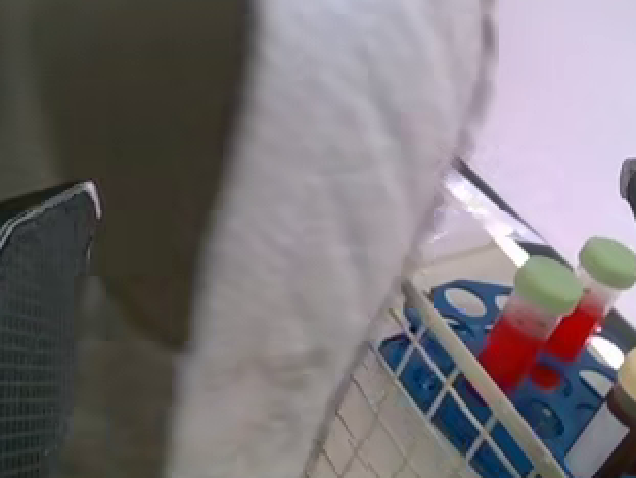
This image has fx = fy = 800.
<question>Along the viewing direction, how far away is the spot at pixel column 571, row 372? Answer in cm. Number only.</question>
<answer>47.0</answer>
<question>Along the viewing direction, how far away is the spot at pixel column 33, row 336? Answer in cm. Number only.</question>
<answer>8.1</answer>
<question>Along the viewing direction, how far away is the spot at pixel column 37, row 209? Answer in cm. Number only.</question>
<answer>8.4</answer>
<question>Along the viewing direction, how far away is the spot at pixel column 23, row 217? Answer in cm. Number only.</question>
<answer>8.1</answer>
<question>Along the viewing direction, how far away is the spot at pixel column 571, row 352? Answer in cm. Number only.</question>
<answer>47.4</answer>
